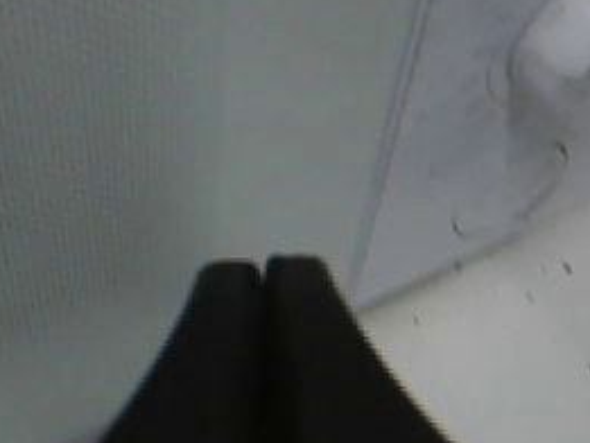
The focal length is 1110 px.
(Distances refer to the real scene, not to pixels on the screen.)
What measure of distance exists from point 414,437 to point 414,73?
0.161m

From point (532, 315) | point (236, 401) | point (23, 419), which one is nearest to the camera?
point (236, 401)

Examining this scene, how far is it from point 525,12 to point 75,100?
111mm

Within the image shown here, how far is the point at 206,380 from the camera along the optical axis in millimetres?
93

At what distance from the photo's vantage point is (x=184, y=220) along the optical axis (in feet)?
0.760

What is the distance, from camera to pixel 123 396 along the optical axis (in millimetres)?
279

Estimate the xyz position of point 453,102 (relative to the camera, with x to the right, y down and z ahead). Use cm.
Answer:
(3.7, -2.7, 25.7)

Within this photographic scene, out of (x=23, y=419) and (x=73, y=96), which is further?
(x=23, y=419)

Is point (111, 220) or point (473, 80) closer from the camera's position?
point (111, 220)

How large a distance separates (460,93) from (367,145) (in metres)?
0.026

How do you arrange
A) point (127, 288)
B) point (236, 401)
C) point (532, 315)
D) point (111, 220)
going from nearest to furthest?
point (236, 401) → point (111, 220) → point (127, 288) → point (532, 315)

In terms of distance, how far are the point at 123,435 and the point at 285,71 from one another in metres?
0.134

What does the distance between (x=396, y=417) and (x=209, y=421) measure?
1.4 centimetres

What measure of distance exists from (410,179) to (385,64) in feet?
0.165

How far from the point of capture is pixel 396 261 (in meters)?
0.304

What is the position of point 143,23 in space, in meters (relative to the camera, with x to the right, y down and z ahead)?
(-0.025, -0.032, 0.180)

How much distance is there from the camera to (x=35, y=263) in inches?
8.53

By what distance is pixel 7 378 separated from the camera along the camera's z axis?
0.804ft

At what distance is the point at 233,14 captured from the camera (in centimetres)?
19.1

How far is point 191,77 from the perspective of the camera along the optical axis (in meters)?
0.197

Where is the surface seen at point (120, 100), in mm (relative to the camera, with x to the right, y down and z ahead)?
(-30, -21, 191)

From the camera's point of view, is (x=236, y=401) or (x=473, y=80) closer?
(x=236, y=401)

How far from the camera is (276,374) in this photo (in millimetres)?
104
